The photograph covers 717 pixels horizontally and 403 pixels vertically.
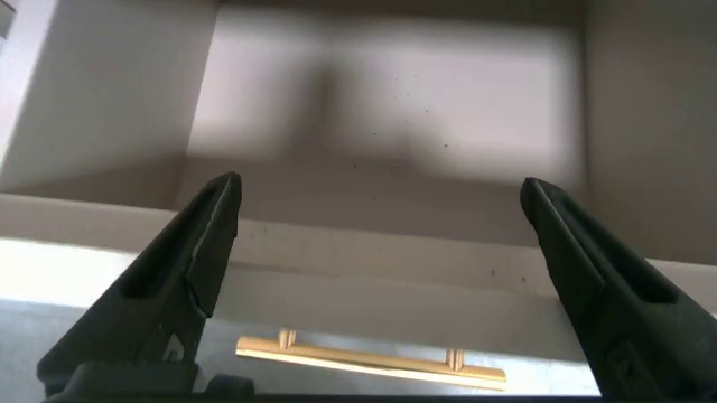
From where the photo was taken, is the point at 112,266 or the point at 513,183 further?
the point at 513,183

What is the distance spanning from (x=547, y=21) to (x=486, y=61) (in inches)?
2.70

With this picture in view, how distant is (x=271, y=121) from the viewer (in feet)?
1.065

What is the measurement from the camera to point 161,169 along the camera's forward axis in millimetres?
278

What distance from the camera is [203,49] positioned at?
1.052 ft

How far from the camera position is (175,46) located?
11.10 inches

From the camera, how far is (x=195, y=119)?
0.322 metres

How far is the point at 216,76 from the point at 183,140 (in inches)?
2.73

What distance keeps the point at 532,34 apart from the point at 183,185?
1.100 ft

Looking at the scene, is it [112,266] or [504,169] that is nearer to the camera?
[112,266]

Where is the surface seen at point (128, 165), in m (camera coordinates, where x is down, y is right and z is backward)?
(-0.024, -0.151, -0.241)

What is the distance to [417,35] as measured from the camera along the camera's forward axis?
0.332 m

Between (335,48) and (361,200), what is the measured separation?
5.60 inches

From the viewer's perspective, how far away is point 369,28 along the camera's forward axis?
33.4 centimetres

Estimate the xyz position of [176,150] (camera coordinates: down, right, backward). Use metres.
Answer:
(-0.041, -0.146, -0.295)

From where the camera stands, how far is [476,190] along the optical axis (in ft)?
1.017

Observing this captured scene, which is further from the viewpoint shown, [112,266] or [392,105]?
[392,105]

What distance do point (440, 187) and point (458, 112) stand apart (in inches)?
2.71

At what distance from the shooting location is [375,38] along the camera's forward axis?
33.2 centimetres

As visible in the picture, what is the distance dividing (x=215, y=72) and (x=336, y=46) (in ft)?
0.367

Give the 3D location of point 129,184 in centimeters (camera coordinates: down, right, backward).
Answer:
(-1.1, -15.2, -24.4)
